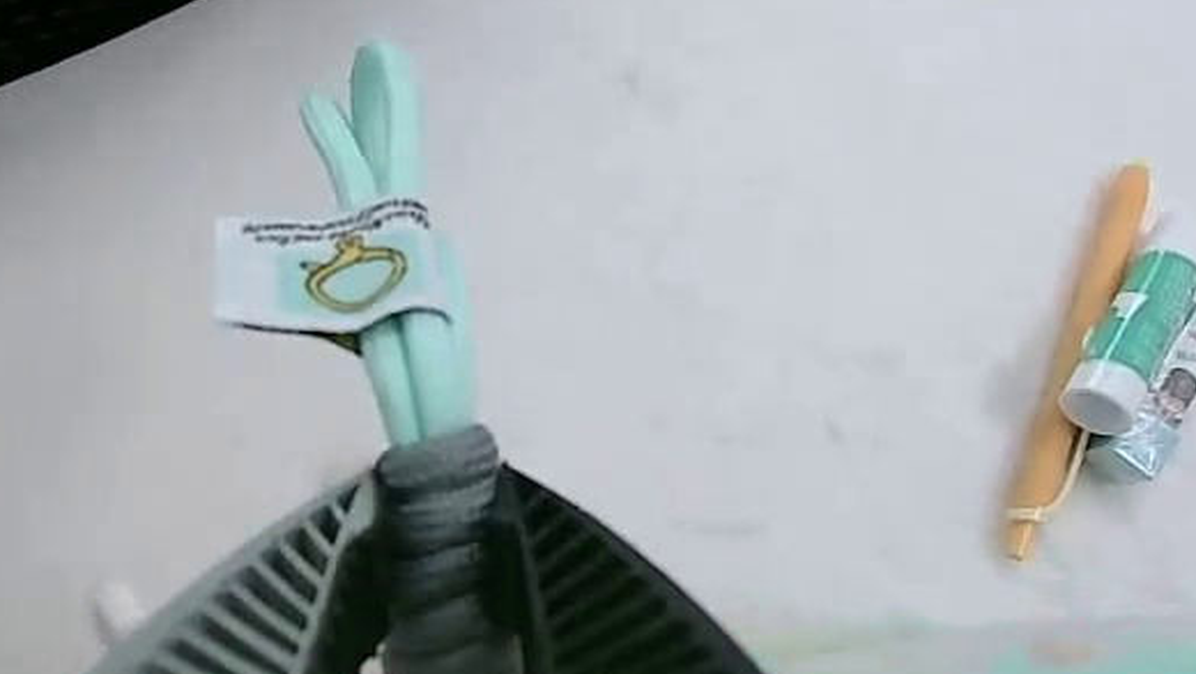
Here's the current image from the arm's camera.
In real life, the white label at column 339, row 274 is about 3cm long.
For the glue stick at column 1132, row 339 versus the white label at column 339, row 274, the deeper object is the glue stick.
Straight-line distance, the white label at column 339, row 274 to the glue stick at column 1132, row 339: 27cm.
